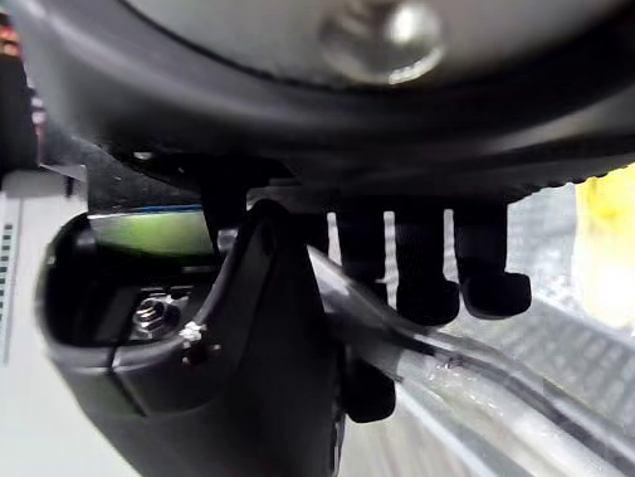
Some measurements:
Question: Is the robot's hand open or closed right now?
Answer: Partly closed, fingers curled

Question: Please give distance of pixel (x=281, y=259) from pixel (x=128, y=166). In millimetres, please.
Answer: 28 millimeters.

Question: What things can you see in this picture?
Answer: I can see black robot hand parts, a shiny bar, a grey mesh surface, a pale panel and something yellow at the right edge.

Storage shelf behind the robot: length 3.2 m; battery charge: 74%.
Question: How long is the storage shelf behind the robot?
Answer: The storage shelf behind the robot is 3.2 m long.

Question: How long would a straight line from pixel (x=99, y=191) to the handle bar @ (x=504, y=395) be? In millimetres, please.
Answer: 83 millimeters.

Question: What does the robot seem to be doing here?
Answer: It seems to be reaching for or holding a shiny bar with its black fingers.

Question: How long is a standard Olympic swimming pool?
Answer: A standard Olympic swimming pool is 50 metres long.

